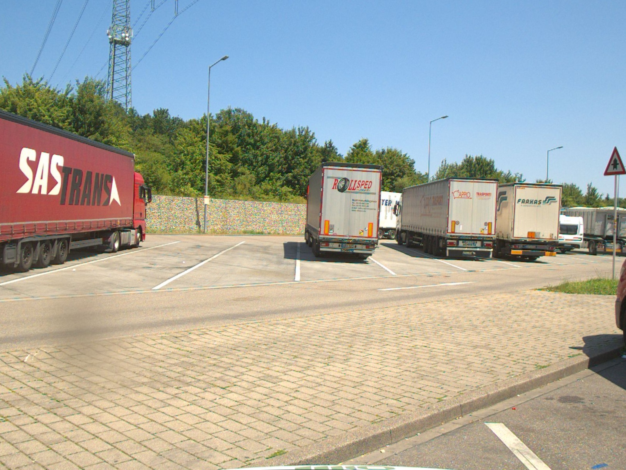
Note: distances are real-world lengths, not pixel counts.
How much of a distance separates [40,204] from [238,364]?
13770 millimetres

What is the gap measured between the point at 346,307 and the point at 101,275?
28.5 feet

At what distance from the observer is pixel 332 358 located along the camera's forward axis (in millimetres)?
6843

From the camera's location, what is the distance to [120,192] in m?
26.1

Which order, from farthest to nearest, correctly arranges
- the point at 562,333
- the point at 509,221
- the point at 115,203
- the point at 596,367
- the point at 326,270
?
the point at 509,221 → the point at 115,203 → the point at 326,270 → the point at 562,333 → the point at 596,367

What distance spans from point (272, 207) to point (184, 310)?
42.8 m

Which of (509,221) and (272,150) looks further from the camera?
(272,150)

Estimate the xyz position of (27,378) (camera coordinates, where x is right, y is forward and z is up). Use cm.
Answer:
(-258, 570, -123)

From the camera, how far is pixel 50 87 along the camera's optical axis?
146 feet

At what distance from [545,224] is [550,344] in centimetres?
2666

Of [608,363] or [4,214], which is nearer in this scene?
[608,363]

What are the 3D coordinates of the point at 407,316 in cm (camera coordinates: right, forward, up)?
(152, 1025, -126)

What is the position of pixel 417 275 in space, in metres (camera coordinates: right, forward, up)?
(3.70, 22.42, -1.35)

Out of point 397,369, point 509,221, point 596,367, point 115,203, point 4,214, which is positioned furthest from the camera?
point 509,221

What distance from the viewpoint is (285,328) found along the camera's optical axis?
28.7 ft

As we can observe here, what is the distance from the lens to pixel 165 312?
36.0 ft

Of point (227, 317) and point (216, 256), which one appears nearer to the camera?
point (227, 317)

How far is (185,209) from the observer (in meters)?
47.5

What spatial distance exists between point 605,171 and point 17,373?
1578 cm

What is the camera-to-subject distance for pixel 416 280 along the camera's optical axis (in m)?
19.5

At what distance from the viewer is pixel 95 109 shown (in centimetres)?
4461

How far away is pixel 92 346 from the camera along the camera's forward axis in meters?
6.98

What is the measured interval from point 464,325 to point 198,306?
520 cm
